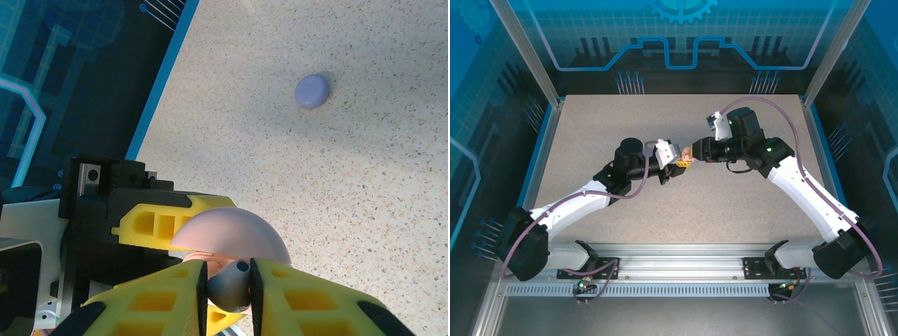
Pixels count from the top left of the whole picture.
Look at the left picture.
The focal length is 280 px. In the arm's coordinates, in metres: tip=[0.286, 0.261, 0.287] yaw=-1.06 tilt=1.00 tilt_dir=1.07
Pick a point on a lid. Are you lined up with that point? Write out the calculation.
Lid: pixel (231, 235)
Spot straight below the gripper: (229, 272)
Error right in the picture ≈ -0.009 m
Error up in the picture ≈ 0.014 m
Picture right, in the arm's axes = (cos(yaw), sin(yaw)) = (cos(-1.06), sin(-1.06)) = (0.489, -0.872)
Picture up, in the arm's axes = (-sin(yaw), cos(yaw)) = (0.872, 0.489)
Move = error right × picture right + error up × picture up = -0.009 × (0.489, -0.872) + 0.014 × (0.872, 0.489) = (0.008, 0.015) m
Target = tip + move = (0.286, 0.261) + (0.008, 0.015) = (0.294, 0.276) m
Length of the move = √(0.008² + 0.015²) = 0.017 m
Lined up (within 0.02 m)? 0.017 < 0.02, so yes
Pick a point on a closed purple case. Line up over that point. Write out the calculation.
Closed purple case: pixel (312, 91)
Spot straight below the gripper: (229, 272)
Error right in the picture ≈ -0.052 m (measured parallel to the ground, though from here the point appears right of the landing spot)
Error up in the picture ≈ 0.233 m
Picture right, in the arm's axes = (cos(yaw), sin(yaw)) = (cos(-1.06), sin(-1.06)) = (0.489, -0.872)
Picture up, in the arm's axes = (-sin(yaw), cos(yaw)) = (0.872, 0.489)
Move = error right × picture right + error up × picture up = -0.052 × (0.489, -0.872) + 0.233 × (0.872, 0.489) = (0.178, 0.159) m
Target = tip + move = (0.286, 0.261) + (0.178, 0.159) = (0.464, 0.420) m
Length of the move = √(0.178² + 0.159²) = 0.239 m
Lined up before moving (within 0.02 m)? 0.239 ≥ 0.02, so no
